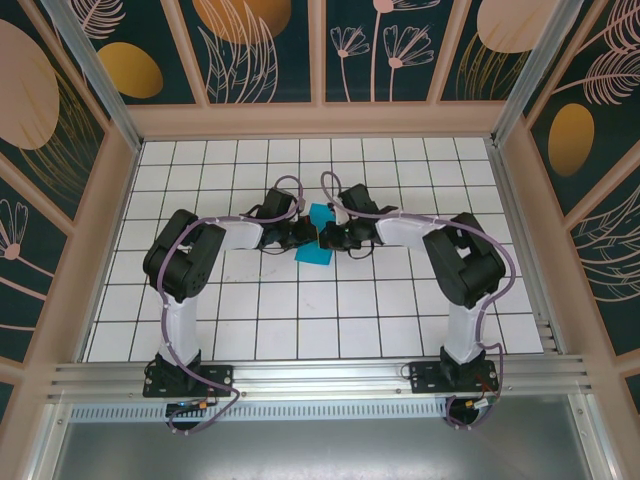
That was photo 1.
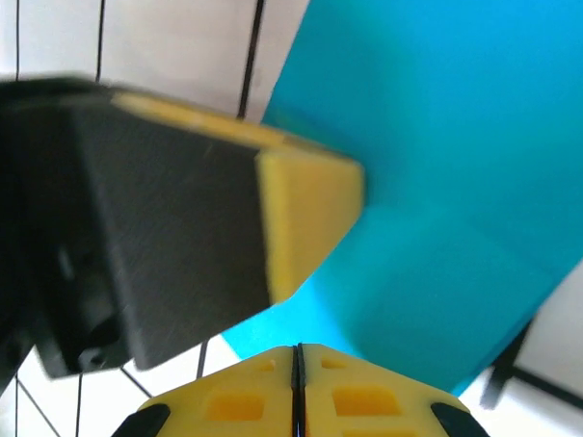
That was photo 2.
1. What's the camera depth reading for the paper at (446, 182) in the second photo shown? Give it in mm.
96mm
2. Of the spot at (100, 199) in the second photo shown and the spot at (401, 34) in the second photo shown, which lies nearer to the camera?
the spot at (100, 199) in the second photo shown
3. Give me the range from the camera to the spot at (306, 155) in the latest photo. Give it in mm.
87mm
